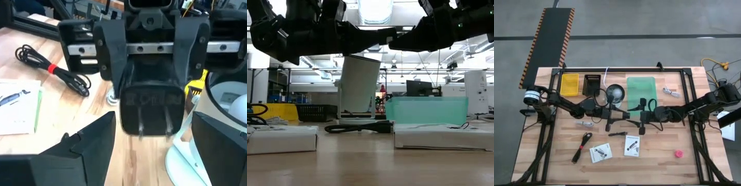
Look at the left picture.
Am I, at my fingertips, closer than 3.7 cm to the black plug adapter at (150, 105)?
Yes.
